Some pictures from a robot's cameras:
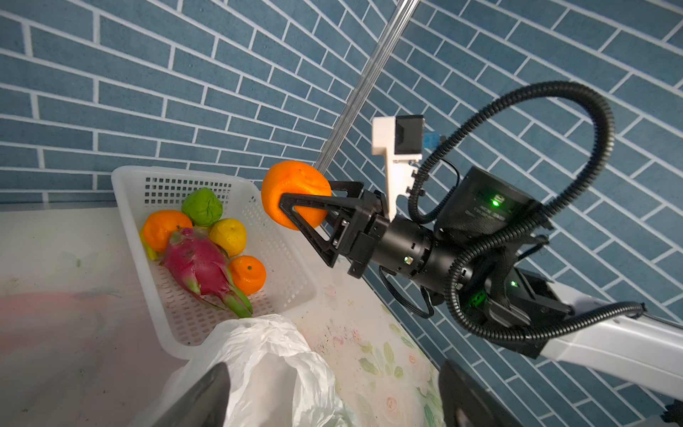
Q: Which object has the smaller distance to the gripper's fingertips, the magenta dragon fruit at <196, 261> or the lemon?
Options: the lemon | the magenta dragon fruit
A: the magenta dragon fruit
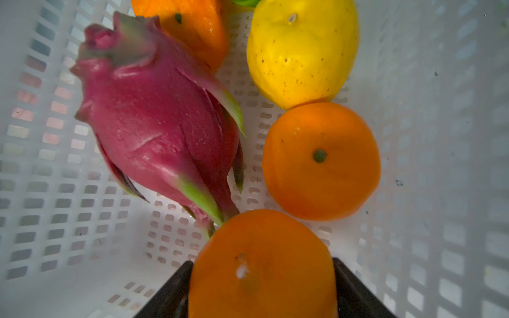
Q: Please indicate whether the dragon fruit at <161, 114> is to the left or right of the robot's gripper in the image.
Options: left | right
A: left
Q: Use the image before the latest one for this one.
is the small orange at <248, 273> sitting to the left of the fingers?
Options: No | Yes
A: Yes
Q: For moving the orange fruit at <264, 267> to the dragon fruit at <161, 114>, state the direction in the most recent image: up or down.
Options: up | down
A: up
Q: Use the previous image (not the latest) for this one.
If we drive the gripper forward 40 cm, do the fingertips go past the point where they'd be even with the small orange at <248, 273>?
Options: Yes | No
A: Yes
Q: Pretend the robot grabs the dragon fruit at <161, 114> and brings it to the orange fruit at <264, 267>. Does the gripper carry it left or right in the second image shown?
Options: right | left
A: right
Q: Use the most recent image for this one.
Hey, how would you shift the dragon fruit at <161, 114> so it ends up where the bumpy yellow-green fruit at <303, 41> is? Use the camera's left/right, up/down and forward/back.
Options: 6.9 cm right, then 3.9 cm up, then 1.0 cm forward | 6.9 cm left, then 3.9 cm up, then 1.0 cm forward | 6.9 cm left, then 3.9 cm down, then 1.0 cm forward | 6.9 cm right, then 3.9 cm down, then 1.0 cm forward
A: 6.9 cm right, then 3.9 cm up, then 1.0 cm forward
